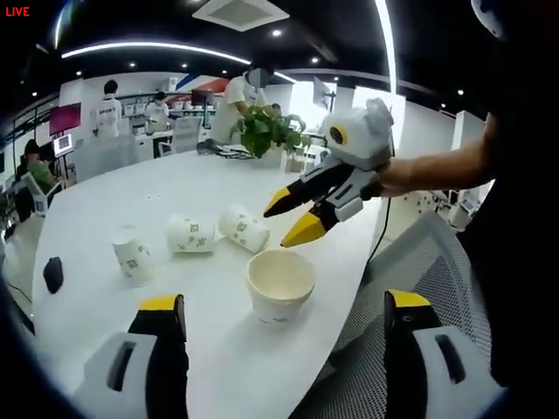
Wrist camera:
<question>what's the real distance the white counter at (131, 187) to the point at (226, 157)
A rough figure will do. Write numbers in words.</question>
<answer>Six hundred nine millimetres.</answer>
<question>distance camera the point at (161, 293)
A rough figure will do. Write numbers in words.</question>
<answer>Two hundred twenty-one millimetres.</answer>
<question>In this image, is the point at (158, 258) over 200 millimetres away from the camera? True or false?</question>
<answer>True.</answer>
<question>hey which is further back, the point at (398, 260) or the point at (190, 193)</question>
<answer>The point at (190, 193).</answer>
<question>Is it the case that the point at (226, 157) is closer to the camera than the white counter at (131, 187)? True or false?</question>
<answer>False.</answer>
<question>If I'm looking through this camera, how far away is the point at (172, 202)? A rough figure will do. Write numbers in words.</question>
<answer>Four hundred seventy-four millimetres.</answer>
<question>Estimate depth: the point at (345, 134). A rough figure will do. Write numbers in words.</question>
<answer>One hundred eighty-six millimetres.</answer>
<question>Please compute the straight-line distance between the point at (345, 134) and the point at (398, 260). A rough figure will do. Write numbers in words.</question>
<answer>Two hundred fifty-six millimetres.</answer>
